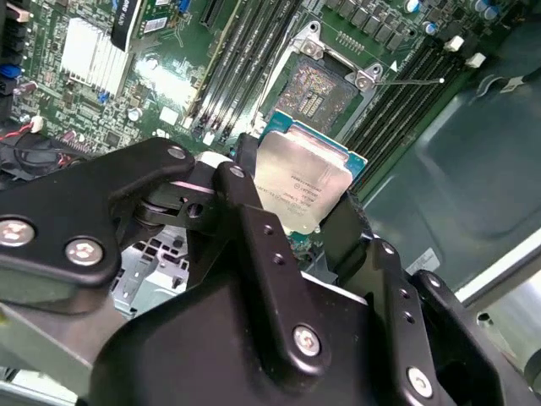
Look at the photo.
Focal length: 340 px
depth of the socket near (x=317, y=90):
26 cm
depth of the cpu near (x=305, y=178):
14 cm
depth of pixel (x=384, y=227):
26 cm
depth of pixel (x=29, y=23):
25 cm
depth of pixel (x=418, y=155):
27 cm
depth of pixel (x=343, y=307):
9 cm
